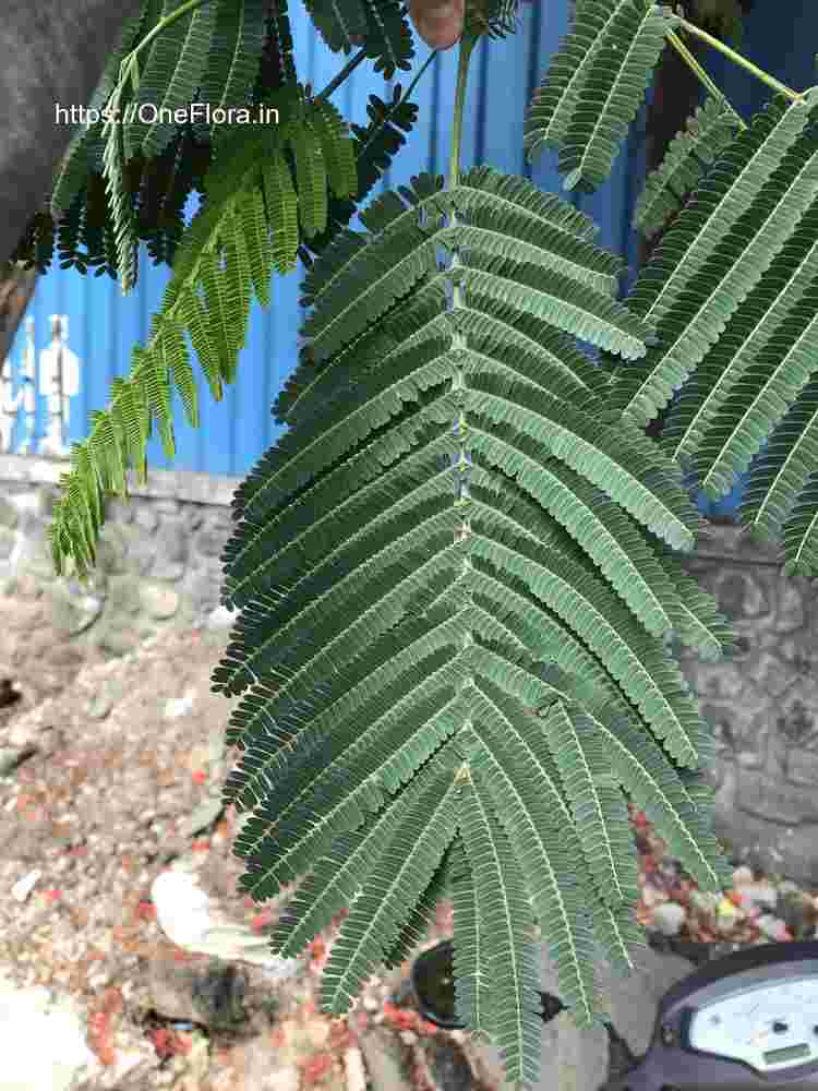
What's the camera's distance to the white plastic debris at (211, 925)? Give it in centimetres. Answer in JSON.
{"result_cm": 259.1}
